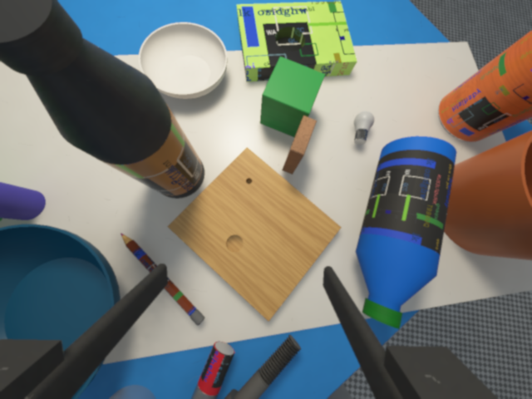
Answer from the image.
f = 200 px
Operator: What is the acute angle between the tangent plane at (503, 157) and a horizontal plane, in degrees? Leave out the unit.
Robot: 87
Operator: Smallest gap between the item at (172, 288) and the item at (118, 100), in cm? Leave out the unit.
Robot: 5.3
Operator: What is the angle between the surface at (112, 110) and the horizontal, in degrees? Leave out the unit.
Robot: 65
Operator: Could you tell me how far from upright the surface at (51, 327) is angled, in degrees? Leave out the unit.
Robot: 90
